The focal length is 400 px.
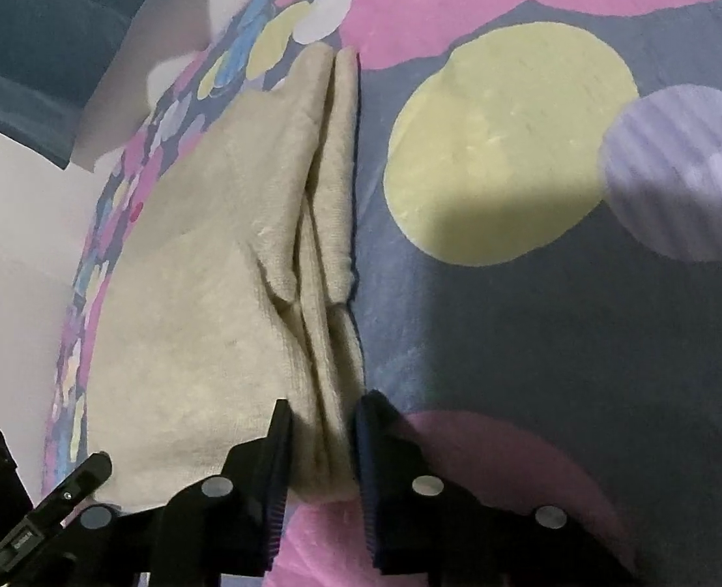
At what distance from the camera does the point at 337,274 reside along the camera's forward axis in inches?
5.74

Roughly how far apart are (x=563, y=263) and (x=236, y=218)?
0.146 metres

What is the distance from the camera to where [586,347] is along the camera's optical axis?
83 millimetres

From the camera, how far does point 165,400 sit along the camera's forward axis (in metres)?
0.172

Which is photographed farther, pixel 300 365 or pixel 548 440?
pixel 300 365

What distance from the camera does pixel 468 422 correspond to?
9.7 cm

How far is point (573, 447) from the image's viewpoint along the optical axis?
77 millimetres

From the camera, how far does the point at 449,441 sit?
98 mm

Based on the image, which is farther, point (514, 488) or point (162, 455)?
point (162, 455)

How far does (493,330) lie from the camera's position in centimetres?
10.1

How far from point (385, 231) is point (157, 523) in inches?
4.64

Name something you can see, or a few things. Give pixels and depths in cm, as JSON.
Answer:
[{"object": "folded beige knit garment", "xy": [210, 295], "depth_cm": 17.6}, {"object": "bedspread", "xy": [554, 334], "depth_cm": 8.9}]

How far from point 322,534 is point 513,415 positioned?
69 millimetres

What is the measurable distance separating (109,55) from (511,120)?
2.341ft

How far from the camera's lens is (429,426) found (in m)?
0.104

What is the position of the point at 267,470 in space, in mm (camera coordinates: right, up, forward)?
(-21, -41, 85)

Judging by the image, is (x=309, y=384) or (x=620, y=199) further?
(x=309, y=384)

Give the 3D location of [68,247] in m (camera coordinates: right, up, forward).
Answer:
(-0.911, 0.158, 1.010)
